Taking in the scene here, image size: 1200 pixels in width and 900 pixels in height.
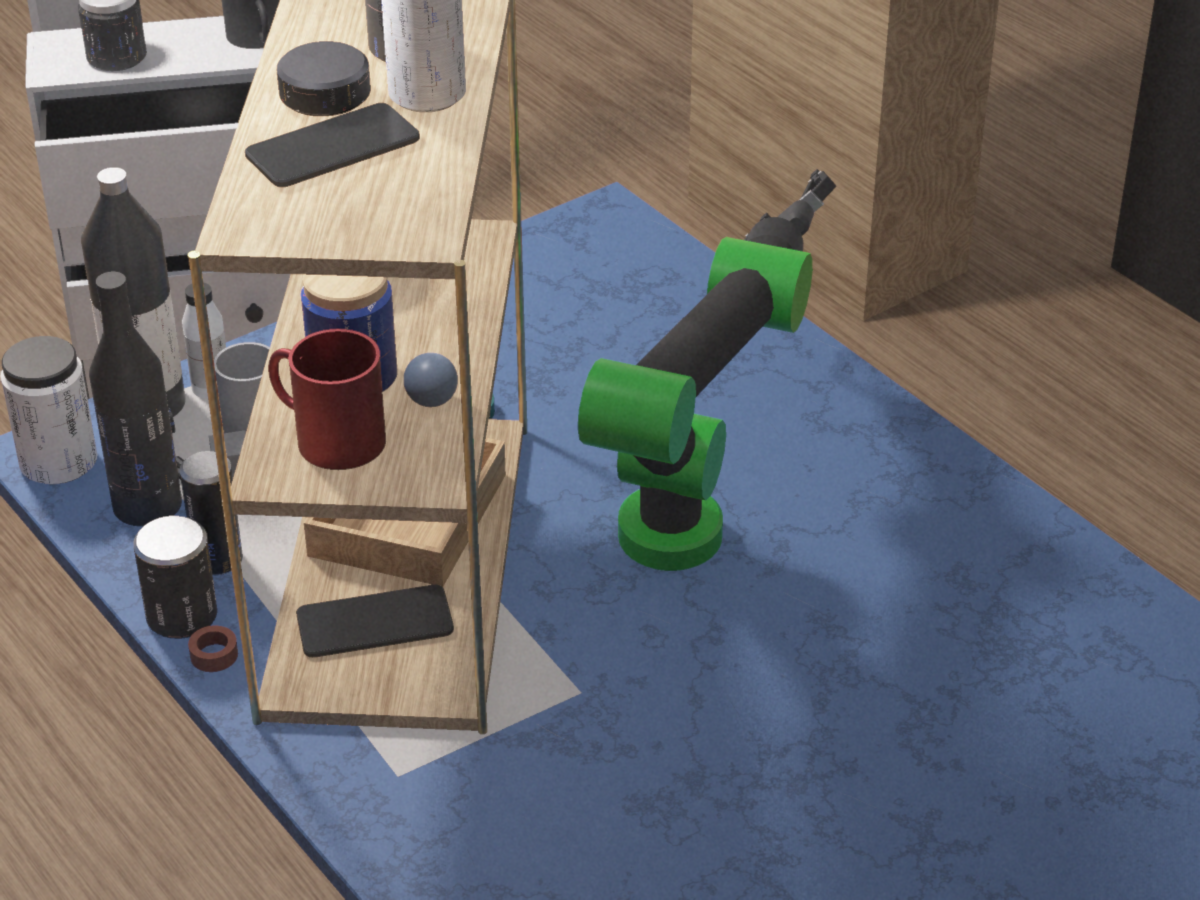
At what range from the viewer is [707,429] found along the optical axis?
2.435 m

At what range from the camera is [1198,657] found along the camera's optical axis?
7.899ft

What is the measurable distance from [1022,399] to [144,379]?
190.8 cm

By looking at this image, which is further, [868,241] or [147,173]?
[868,241]

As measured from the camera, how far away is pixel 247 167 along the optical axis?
209.0 cm

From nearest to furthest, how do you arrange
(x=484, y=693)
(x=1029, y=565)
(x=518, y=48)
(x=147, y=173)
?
(x=484, y=693) < (x=1029, y=565) < (x=147, y=173) < (x=518, y=48)

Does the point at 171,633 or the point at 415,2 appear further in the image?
the point at 171,633

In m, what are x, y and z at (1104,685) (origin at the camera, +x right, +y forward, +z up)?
(0.508, 2.377, -0.237)

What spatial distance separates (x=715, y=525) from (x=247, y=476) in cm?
56.1

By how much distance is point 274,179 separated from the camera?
2.061 m

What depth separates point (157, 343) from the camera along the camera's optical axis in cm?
264.5

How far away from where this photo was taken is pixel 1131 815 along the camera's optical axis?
7.356 ft

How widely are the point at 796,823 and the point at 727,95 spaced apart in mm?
2191

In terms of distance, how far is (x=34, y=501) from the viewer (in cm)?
260.3

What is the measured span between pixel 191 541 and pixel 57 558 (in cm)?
25.0

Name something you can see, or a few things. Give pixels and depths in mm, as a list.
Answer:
- ball (430, 379): 2227 mm
- bottle (132, 414): 2472 mm

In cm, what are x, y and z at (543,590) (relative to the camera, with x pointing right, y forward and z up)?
(-6.0, 248.8, -14.8)

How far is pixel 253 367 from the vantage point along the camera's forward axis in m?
2.667
